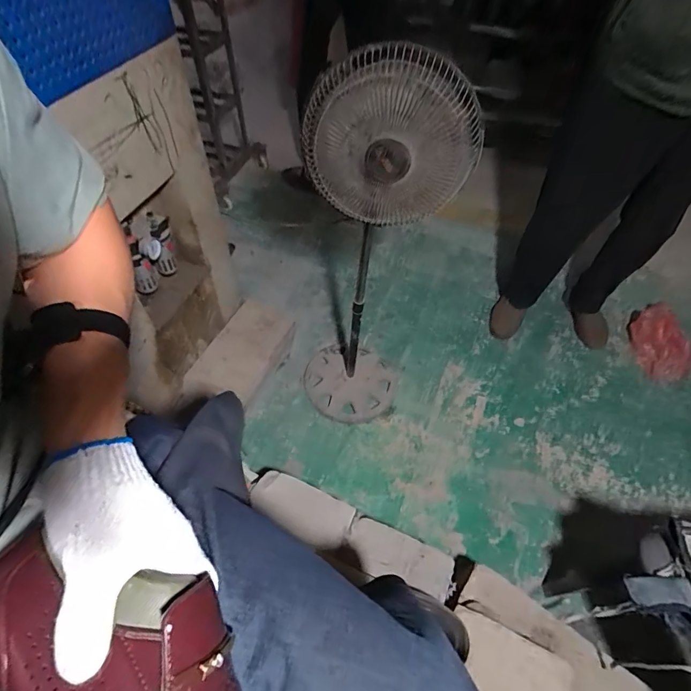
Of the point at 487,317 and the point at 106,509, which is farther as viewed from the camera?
the point at 487,317

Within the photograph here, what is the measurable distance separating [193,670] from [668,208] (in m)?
1.549

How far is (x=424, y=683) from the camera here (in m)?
0.299

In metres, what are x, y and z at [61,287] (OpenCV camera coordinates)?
(-0.224, -0.045, 0.327)

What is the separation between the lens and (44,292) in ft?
1.061

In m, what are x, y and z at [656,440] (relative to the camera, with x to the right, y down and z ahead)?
(0.977, 0.298, 1.303)

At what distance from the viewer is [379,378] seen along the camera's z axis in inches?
52.72

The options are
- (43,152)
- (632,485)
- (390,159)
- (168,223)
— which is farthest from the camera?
(632,485)

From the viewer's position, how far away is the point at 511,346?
4.919ft

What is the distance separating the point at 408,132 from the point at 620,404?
1.226 meters

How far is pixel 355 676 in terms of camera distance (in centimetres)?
28.8

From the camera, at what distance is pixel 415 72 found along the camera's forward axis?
0.562 m

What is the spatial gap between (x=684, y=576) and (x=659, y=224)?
105.6 centimetres

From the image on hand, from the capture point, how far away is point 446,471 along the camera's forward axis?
3.942ft

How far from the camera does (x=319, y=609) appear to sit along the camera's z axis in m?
0.323

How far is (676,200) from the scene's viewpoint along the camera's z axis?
46.92 inches

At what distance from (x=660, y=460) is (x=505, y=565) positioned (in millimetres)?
620

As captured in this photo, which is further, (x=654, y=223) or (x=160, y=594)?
(x=654, y=223)

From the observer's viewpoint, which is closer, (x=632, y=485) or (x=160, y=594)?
(x=160, y=594)

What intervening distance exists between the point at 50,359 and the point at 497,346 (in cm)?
141.8

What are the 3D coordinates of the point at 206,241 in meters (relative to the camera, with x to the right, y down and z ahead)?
(-0.376, -0.282, 1.123)

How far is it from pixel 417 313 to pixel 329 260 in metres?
0.422

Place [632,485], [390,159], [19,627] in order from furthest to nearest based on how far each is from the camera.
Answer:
1. [632,485]
2. [390,159]
3. [19,627]
